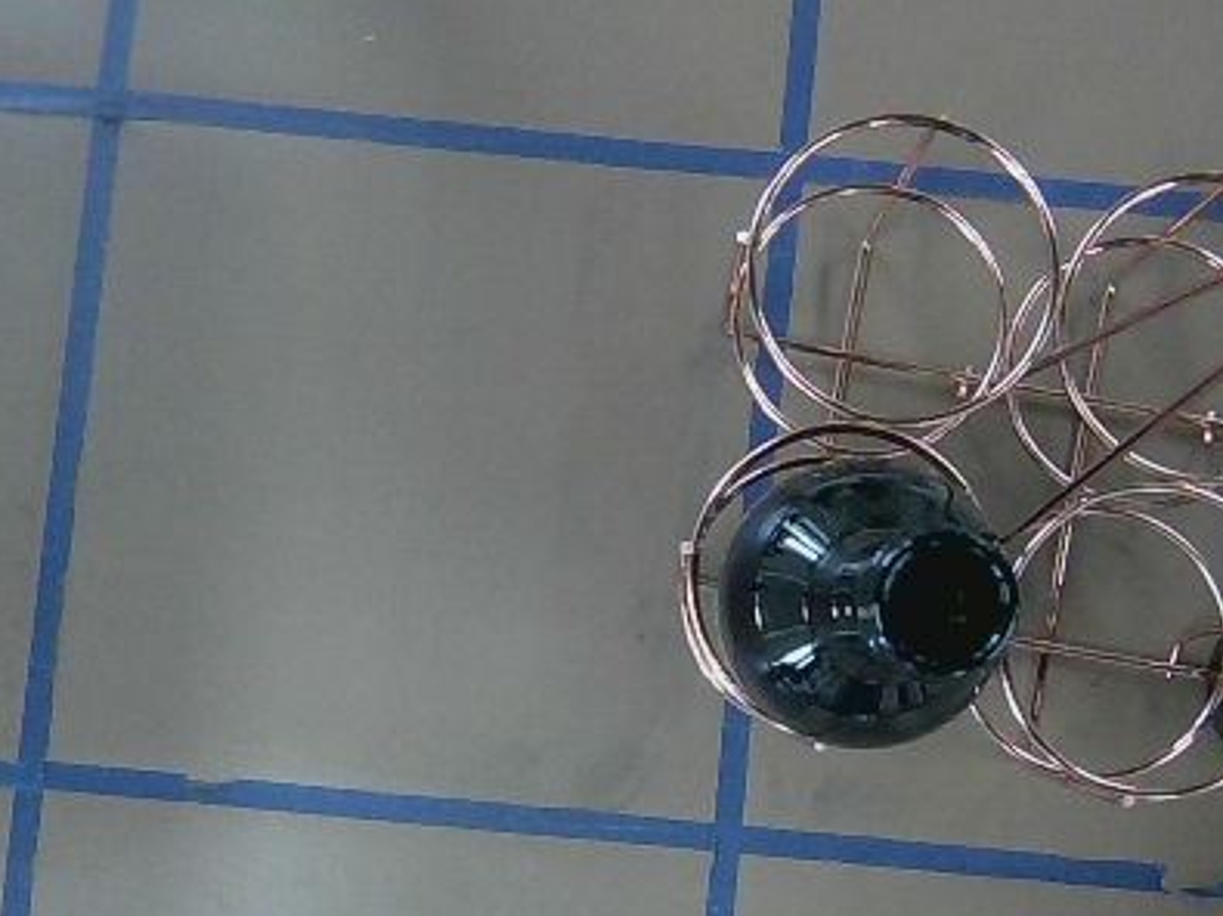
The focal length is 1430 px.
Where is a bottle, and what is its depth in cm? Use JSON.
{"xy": [871, 595], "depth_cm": 25.3}
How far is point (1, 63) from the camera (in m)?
0.507
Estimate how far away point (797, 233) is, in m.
0.508
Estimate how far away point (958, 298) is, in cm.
50.7
